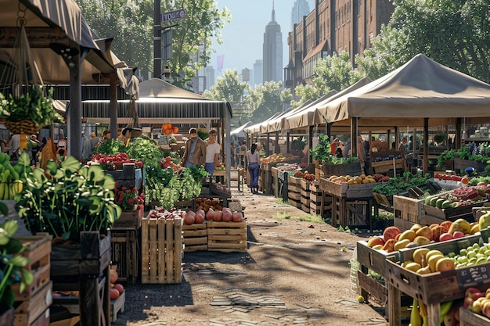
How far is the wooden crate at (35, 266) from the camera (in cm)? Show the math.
Edge pixels: (29, 236), (25, 300)
Physical size ≈ 39.2 cm
Apparent size = sqrt((29 - 25)^2 + (300 - 236)^2) = 64 px
Focal length ≈ 660 px
Depth = focal length * physical size / apparent size = 660 * 39.2 / 64 = 404.3 cm
